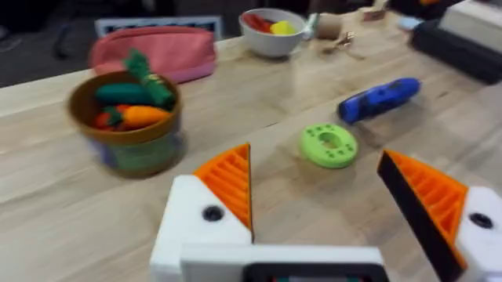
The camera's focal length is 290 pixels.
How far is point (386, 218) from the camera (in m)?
0.39
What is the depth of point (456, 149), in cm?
50.0
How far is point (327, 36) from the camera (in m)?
0.76
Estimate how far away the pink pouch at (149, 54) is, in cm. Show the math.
Physical size ~ 22.9 cm
Opposite edges: (90, 54), (215, 54)
Apparent size = 215 - 90 = 125 px
Distance = focal length * physical size / apparent size = 290 * 22.9 / 125 = 53.1 cm
